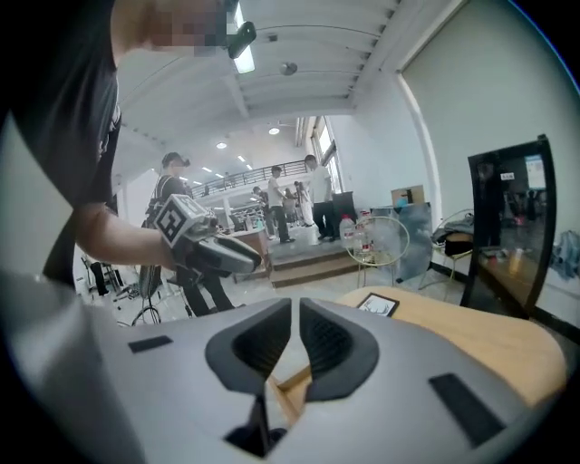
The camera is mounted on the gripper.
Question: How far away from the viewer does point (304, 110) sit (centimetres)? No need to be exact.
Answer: I'd estimate 198cm.

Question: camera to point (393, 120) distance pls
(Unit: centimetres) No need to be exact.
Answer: Point (393, 120) sits about 129cm away.

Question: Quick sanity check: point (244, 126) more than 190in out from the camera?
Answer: No

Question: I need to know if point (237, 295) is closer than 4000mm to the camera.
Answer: Yes

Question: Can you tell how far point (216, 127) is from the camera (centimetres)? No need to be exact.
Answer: Depth: 198cm.

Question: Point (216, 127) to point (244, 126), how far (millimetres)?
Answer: Roughly 542mm.

